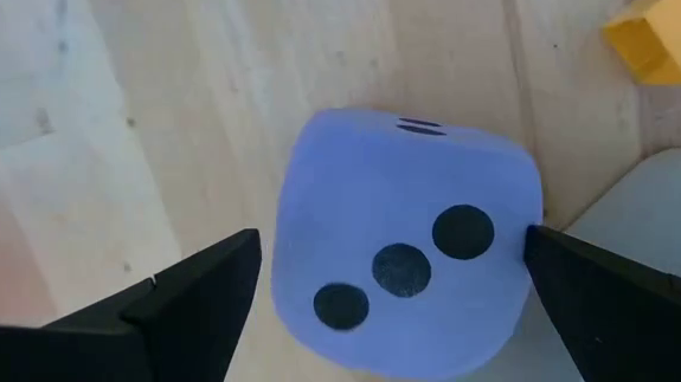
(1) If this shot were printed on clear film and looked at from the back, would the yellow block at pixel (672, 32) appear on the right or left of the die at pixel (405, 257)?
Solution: Left.
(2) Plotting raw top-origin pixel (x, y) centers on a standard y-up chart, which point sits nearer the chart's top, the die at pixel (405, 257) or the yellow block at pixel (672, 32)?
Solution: The die.
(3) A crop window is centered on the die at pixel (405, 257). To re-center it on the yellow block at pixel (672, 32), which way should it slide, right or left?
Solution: Right.
